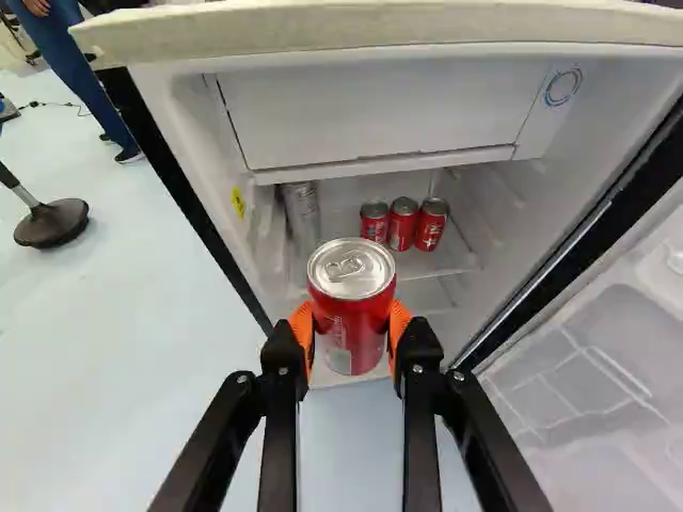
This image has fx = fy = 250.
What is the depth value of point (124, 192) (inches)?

About 55.9 in.

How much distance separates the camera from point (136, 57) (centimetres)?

Depth: 14.1 cm.

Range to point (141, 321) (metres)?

The depth is 0.890 m.

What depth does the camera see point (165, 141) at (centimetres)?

Depth: 17.8 cm.

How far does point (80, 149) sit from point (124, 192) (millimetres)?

Looks like 907 mm.

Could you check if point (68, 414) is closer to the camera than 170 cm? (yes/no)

yes

